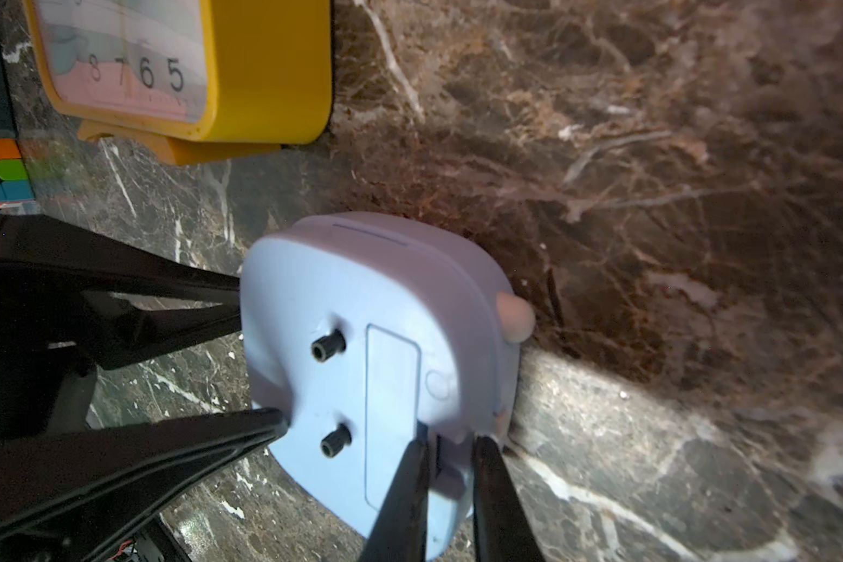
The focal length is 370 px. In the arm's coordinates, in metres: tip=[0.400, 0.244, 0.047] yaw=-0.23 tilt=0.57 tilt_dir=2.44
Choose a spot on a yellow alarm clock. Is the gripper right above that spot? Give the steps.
Yellow alarm clock: at (179, 21)
Going straight down, the gripper lands at: (450, 454)
Gap right in the picture ~ -0.108 m
Gap up in the picture ~ 0.112 m
Picture right, in the arm's axes = (cos(yaw), sin(yaw)) = (cos(-0.23), sin(-0.23)) = (0.974, -0.228)
Picture up, in the arm's axes = (-sin(yaw), cos(yaw)) = (0.228, 0.974)
Move = gap right * picture right + gap up * picture up = -0.108 * (0.974, -0.228) + 0.112 * (0.228, 0.974) = (-0.080, 0.134) m
Target = tip + move = (0.400, 0.244) + (-0.080, 0.134) = (0.320, 0.378) m
Length of the move = sqrt((-0.080)**2 + 0.134**2) = 0.156 m
Lined up (within 0.02 m)? 0.156 >= 0.02, so no
